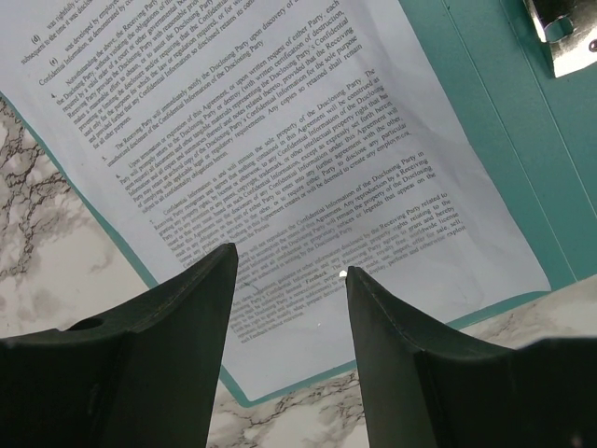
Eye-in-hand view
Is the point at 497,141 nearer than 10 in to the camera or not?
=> Yes
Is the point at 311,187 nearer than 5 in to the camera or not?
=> No
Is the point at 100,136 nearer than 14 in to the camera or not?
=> Yes
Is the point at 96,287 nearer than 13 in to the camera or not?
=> Yes
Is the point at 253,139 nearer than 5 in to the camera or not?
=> No
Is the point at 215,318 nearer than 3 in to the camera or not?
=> No
